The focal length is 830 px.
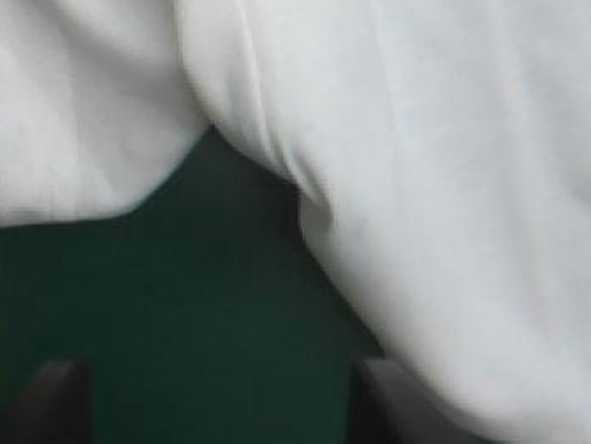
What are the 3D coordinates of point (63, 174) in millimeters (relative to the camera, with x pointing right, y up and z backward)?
(-58, 12, -203)

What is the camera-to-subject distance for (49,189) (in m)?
0.203

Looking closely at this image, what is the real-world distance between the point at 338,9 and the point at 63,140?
0.076 m

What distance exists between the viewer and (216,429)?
8.80 inches

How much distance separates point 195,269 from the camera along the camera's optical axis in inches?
8.47

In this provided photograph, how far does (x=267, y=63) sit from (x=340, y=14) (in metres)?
0.024

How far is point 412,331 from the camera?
218mm

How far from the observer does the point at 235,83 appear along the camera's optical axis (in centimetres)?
19.6

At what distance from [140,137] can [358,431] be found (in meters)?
0.115

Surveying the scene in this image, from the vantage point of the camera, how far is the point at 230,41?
0.637 ft

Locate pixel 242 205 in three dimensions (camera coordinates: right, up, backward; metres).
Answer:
(-0.014, 0.004, -0.215)

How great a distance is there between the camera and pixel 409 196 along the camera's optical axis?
8.57 inches

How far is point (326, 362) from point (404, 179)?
53 millimetres

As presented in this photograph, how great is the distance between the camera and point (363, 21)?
21.0cm

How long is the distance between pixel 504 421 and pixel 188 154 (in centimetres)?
10.8

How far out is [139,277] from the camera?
0.698 feet

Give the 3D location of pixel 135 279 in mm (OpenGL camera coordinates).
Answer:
(-41, -15, -213)
